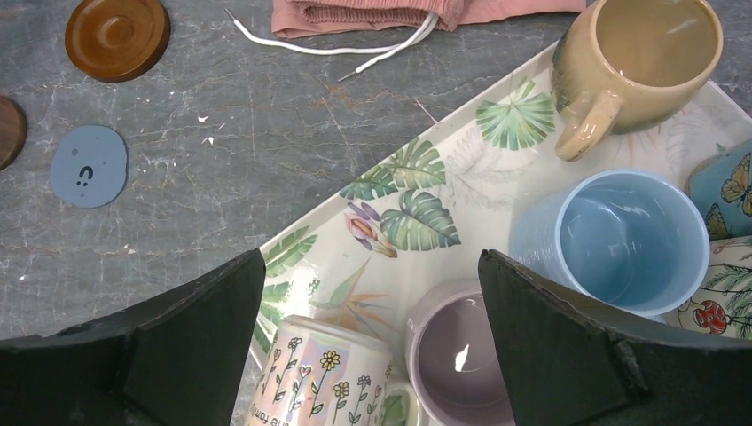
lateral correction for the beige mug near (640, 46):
right
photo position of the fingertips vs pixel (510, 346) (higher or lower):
higher
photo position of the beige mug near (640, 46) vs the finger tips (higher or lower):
higher
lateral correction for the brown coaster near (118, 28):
left
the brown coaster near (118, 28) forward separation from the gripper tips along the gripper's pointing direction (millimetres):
321
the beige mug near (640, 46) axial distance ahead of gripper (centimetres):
22
